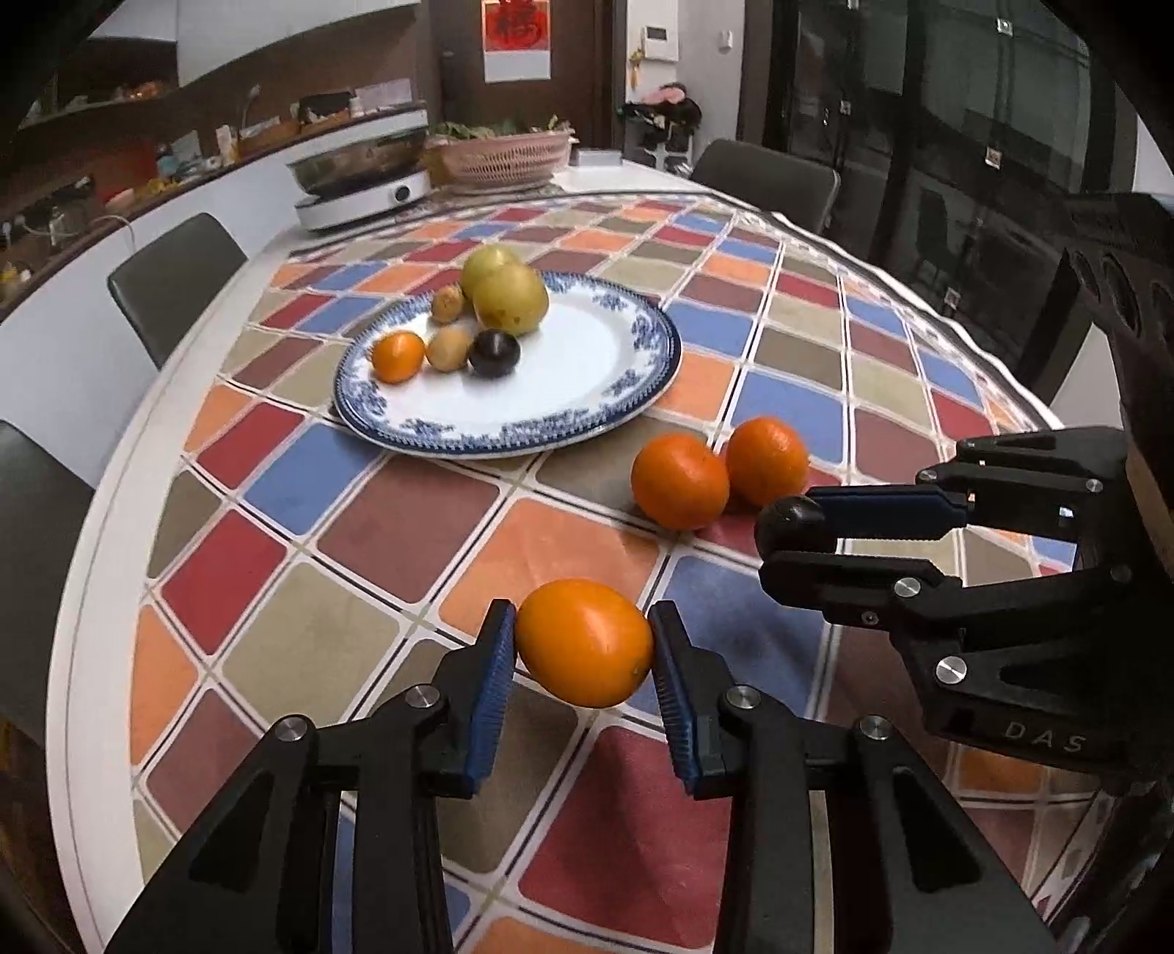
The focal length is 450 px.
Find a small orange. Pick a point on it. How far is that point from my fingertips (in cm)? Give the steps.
Where the fingertips would meet: pixel (581, 616), depth ≈ 13.1 cm
Small orange: pixel (585, 641), depth ≈ 10.3 cm
Ahead = object depth − fingertip depth = 10.3 − 13.1 = -2.8 cm
Right of the fingertips ≈ 0.1 cm
Down from the fingertips ≈ -0.1 cm
Straight-line distance = √(ahead² + right² + down²) = √((-2.8)² + 0.1² + (-0.1)²) = 2.8 cm
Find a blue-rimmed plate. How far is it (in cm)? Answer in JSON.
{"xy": [601, 356], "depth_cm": 26.7}
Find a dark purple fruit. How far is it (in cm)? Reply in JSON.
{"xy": [495, 352], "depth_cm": 24.2}
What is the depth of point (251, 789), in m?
0.047
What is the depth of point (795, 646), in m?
0.152
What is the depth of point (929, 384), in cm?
27.6
